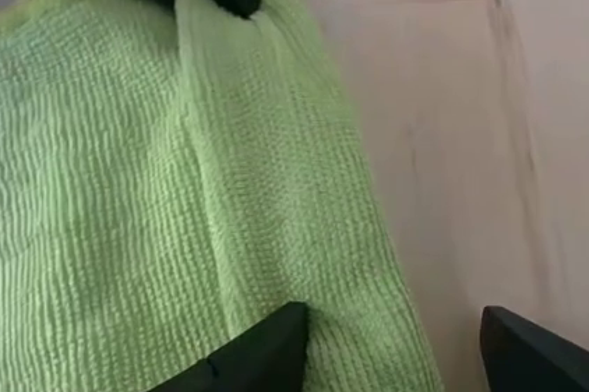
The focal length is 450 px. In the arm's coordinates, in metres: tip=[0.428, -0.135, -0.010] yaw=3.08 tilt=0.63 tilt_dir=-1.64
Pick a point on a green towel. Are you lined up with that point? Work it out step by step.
Green towel: at (141, 198)
Where the gripper would land if lowered straight down: (402, 328)
Offset right in the picture ≈ -0.065 m
Offset up in the picture ≈ 0.031 m
Picture right, in the arm's axes = (cos(yaw), sin(yaw)) = (cos(3.08), sin(3.08)) = (-0.998, 0.062)
Picture up, in the arm's axes = (-sin(yaw), cos(yaw)) = (-0.062, -0.998)
Move = offset right × picture right + offset up × picture up = -0.065 × (-0.998, 0.062) + 0.031 × (-0.062, -0.998) = (0.063, -0.035) m
New position = tip + move = (0.428, -0.135) + (0.063, -0.035) = (0.491, -0.170) m
Distance to move = √(0.063² + (-0.035)²) = 0.072 m
Lined up (within 0.02 m)? 0.072 ≥ 0.02, so no
